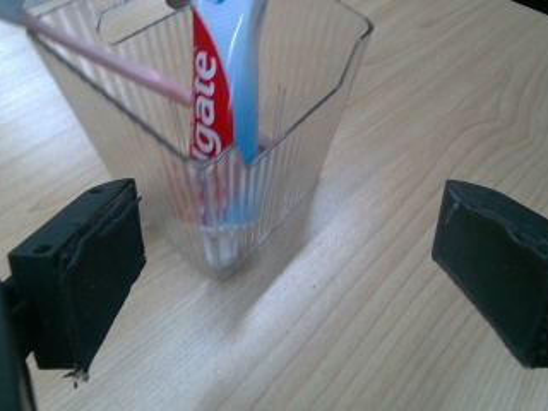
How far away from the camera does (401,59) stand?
32.7cm

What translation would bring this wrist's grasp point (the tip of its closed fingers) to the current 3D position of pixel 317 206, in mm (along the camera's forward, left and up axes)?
(123, -20, 1)

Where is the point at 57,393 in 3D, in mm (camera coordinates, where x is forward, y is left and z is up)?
(168, 100, -87)

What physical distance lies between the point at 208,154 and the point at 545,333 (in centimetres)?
13.5

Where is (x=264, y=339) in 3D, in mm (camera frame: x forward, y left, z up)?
(187, 5, -68)

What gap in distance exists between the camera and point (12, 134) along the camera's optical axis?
25.2cm

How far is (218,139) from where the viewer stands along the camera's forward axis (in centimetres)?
16.4

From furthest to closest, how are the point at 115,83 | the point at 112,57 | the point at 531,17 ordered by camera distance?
the point at 531,17
the point at 115,83
the point at 112,57

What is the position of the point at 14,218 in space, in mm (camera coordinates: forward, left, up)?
(216, 155, -8)

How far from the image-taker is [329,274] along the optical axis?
0.210 m

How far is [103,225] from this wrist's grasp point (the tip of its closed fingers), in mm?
55

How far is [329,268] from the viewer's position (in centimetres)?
21.2

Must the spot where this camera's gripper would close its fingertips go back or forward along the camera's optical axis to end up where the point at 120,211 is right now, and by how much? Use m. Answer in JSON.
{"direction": "back", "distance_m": 0.023}

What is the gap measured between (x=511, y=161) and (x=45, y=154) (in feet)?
1.057

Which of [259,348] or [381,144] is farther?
[381,144]

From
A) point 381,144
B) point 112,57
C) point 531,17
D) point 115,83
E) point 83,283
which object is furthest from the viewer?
point 531,17

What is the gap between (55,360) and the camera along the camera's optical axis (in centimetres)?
7.0

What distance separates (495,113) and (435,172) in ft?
0.292

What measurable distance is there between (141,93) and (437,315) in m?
0.196

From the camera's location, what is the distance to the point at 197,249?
0.180m

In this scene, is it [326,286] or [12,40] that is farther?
[12,40]

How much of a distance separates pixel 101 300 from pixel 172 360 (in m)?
0.115

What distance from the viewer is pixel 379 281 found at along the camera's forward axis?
20.9 centimetres

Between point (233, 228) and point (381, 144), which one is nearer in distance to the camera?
point (233, 228)

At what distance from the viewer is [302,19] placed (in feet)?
0.601

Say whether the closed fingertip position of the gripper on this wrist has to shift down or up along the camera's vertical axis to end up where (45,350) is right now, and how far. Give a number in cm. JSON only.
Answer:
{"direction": "down", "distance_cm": 2.6}

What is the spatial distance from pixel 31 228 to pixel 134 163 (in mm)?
108
